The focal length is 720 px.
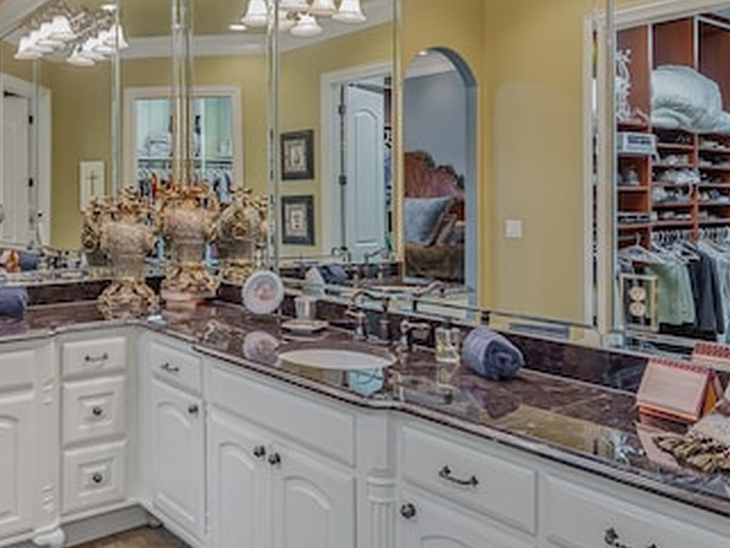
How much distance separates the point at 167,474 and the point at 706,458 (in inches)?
75.8

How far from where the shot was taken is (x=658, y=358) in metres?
1.96

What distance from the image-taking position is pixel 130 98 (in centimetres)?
355

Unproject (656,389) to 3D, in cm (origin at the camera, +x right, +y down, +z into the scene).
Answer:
(63, 25, 178)

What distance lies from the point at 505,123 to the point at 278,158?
1226mm

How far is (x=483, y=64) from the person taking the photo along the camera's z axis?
2.42 meters

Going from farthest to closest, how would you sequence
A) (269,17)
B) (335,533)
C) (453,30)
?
(269,17) → (453,30) → (335,533)

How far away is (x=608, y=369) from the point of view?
2055 mm

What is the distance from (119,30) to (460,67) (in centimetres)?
195

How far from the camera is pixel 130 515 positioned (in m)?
3.00

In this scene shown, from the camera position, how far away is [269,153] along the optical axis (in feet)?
10.8

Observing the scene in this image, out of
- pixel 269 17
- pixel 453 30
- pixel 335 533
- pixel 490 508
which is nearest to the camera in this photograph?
pixel 490 508

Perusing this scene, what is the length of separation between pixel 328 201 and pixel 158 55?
128cm

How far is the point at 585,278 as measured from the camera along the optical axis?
2.21 metres

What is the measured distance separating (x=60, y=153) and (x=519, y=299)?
236cm

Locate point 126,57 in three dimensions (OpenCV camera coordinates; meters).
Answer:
(-1.25, -1.13, 3.52)

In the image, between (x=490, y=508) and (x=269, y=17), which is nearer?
(x=490, y=508)

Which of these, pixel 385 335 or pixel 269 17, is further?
pixel 269 17

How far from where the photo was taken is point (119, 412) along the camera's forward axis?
9.34ft

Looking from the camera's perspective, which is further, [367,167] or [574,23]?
[367,167]

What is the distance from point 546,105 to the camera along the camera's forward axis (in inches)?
89.2

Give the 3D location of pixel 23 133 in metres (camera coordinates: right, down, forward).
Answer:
(-1.67, -0.69, 3.26)

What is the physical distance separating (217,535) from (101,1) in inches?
102
